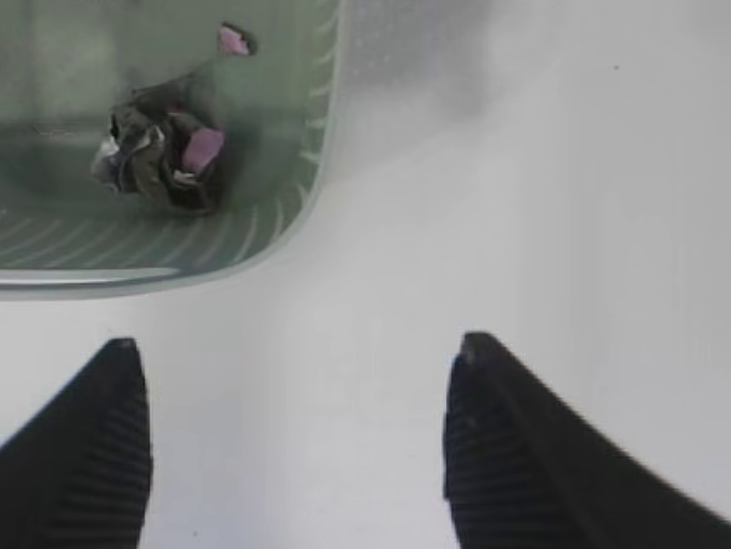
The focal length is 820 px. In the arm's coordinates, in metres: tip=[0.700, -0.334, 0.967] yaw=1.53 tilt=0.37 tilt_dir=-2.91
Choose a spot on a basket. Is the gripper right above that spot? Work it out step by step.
Basket: at (320, 14)
Where the gripper would land: (333, 223)
Gap right in the image: about -0.004 m
Gap up in the image: about 0.072 m
Image right, in the arm's axes = (cos(yaw), sin(yaw)) = (cos(1.53), sin(1.53)) = (0.041, 0.999)
Image up, in the arm's axes = (-sin(yaw), cos(yaw)) = (-0.999, 0.041)
Move = gap right * image right + gap up * image up = -0.004 * (0.041, 0.999) + 0.072 * (-0.999, 0.041) = (-0.072, -0.001) m
New position = tip + move = (0.700, -0.334) + (-0.072, -0.001) = (0.628, -0.335) m
Length of the move = sqrt((-0.072)^2 + (-0.001)^2) = 0.072 m
Lined up (within 0.02 m)? 0.072 >= 0.02, so no
